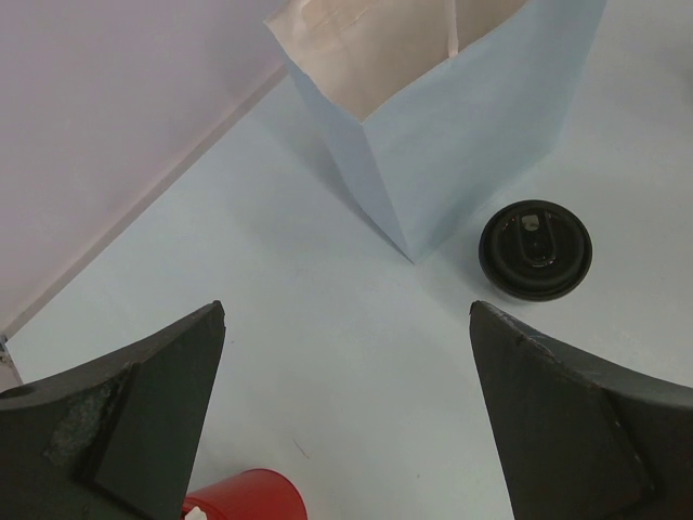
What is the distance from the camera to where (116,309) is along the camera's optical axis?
0.553 metres

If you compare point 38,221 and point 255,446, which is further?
point 38,221

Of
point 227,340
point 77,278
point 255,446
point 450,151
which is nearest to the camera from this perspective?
point 450,151

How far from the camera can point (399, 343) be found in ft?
1.496

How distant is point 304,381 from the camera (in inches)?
18.42

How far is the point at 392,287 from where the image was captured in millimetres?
475

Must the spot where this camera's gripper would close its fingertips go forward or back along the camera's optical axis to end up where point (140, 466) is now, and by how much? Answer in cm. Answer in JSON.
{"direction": "back", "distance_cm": 5.9}

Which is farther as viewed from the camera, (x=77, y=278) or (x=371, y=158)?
(x=77, y=278)

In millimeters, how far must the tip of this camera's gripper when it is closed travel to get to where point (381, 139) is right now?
148

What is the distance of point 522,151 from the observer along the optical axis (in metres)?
0.422

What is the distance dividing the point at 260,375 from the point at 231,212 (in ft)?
0.701

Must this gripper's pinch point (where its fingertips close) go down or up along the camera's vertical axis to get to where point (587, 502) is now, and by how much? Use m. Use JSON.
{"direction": "down", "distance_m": 0.027}

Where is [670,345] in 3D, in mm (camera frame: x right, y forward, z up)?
(303, 396, -77)

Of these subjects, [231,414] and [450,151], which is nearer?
[450,151]

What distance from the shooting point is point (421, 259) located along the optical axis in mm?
477

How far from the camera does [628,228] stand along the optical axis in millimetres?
434

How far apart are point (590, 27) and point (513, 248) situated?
17.3 centimetres

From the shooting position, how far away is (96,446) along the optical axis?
75mm

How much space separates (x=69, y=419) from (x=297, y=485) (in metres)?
0.424

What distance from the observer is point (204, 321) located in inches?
5.12

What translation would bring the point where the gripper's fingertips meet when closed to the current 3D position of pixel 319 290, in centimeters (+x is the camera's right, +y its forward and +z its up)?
(-3.3, 34.5, -1.4)

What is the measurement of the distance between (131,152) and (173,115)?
73mm

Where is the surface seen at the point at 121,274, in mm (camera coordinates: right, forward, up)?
(-308, 567, -15)

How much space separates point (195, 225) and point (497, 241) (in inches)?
15.27

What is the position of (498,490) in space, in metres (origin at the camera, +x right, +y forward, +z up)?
(0.140, 0.395, -0.213)

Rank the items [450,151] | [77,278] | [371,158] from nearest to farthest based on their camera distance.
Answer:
[371,158] → [450,151] → [77,278]

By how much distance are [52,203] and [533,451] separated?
602mm
